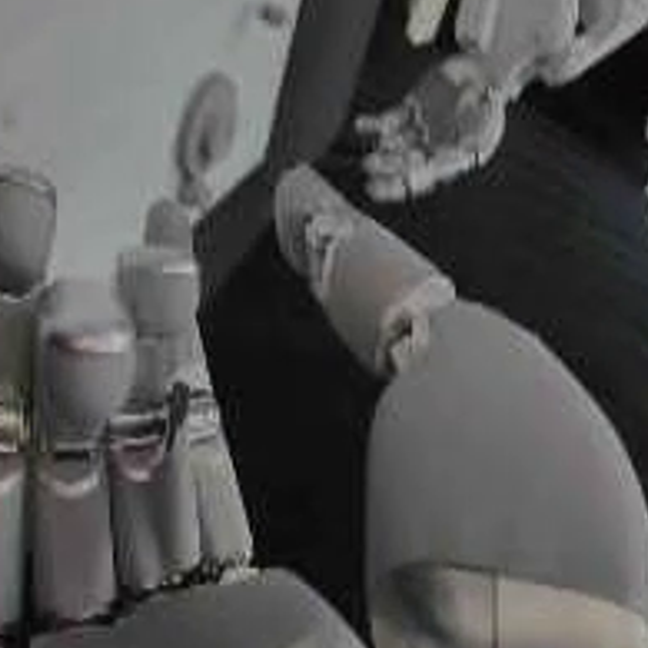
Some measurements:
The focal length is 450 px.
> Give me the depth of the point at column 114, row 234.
23.0 cm
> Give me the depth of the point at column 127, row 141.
20.6 cm
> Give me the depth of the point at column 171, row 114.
23.7 cm
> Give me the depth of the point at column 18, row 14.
10.5 cm
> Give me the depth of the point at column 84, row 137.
17.0 cm
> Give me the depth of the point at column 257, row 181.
46.2 cm
